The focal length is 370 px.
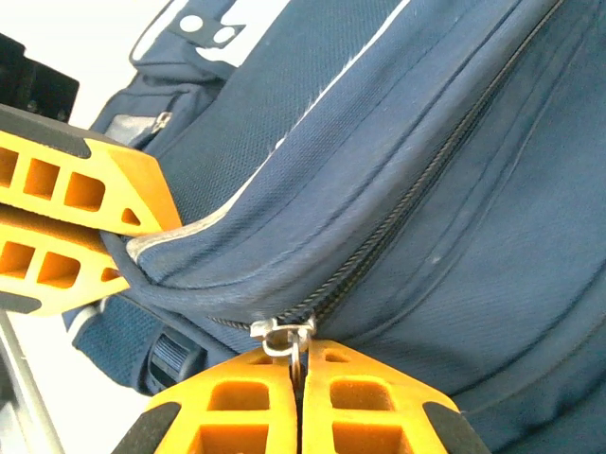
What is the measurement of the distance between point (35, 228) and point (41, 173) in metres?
0.02

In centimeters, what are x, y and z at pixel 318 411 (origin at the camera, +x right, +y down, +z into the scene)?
(0.3, 3.1, 6.1)

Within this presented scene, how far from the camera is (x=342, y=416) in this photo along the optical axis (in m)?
0.06

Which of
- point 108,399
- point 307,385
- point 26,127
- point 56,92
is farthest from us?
point 108,399

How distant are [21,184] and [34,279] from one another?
0.03m

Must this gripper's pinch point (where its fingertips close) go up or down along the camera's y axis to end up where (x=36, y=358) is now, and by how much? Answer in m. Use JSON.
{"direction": "down", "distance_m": 0.092}

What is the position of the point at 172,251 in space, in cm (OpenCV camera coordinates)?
(-3.6, 0.7, 10.5)

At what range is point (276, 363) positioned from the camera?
0.263 feet

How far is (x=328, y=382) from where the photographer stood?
2.77 inches

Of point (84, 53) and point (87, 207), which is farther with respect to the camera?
point (84, 53)

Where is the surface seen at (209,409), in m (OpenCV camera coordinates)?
(-0.016, 0.031, 0.063)

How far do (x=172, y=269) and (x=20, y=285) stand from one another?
0.05m

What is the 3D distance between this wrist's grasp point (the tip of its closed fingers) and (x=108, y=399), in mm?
261

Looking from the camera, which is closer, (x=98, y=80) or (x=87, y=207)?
(x=87, y=207)

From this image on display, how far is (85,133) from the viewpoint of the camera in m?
0.11

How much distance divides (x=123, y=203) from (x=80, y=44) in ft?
2.14

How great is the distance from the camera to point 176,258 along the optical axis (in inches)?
4.10

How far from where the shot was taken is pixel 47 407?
31.3 cm

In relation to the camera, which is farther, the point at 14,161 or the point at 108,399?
the point at 108,399

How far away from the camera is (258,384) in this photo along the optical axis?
72 mm

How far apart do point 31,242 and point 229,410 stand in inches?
3.19

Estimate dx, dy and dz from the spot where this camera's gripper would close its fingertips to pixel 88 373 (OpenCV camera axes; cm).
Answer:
(-17.7, 8.9, 21.2)

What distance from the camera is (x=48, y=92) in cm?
15.0

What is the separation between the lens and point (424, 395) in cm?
6.6

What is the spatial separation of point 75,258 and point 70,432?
25.0 cm

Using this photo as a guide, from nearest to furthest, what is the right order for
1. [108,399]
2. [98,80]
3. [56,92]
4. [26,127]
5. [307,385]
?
[307,385] < [26,127] < [56,92] < [108,399] < [98,80]

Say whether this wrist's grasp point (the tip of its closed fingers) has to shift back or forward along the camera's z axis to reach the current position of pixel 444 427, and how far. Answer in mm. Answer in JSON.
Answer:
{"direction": "back", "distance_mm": 37}
